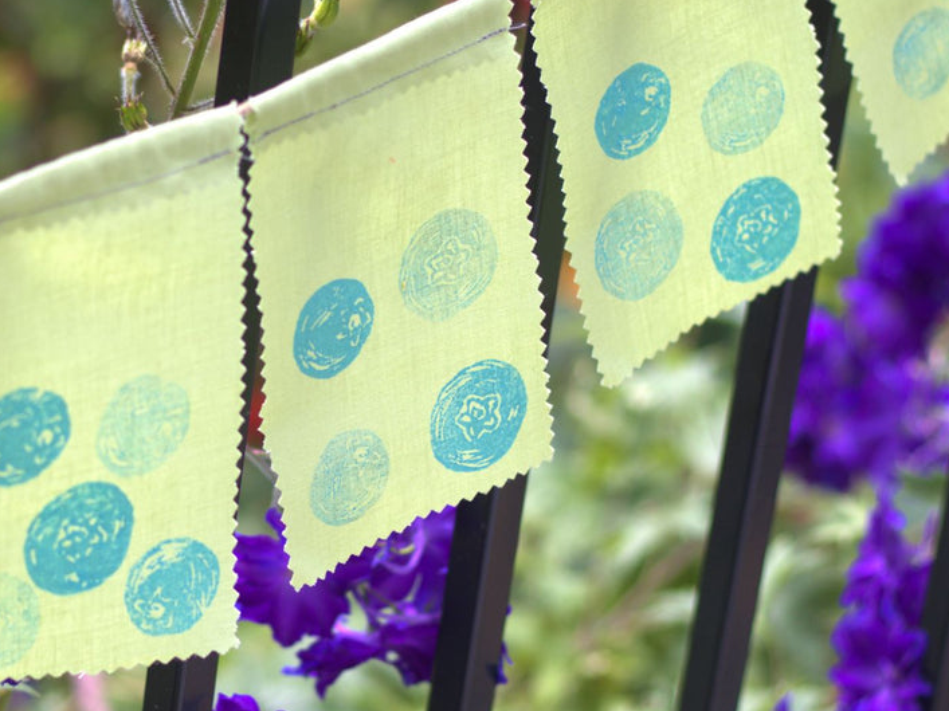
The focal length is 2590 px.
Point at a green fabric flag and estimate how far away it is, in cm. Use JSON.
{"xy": [396, 281], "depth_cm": 74.6}
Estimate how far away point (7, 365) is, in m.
0.68
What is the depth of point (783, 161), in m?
0.83
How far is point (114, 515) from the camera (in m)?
0.71
